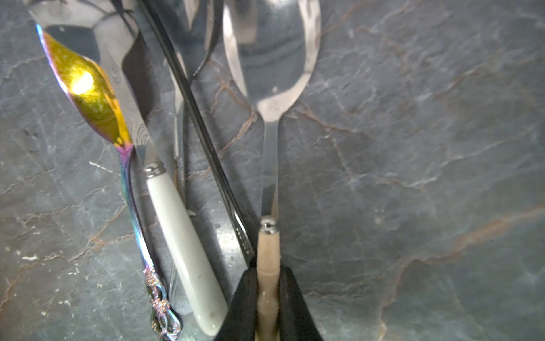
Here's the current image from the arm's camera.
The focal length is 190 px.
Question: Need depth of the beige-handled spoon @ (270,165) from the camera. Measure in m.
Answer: 0.089 meters

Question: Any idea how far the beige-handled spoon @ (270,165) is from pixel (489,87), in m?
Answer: 0.086 meters

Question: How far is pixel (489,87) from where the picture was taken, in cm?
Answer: 6.9 centimeters

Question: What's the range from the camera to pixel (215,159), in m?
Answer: 0.091 meters

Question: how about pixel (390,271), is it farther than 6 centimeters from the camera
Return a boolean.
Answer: true

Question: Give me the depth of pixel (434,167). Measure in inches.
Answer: 3.0 inches

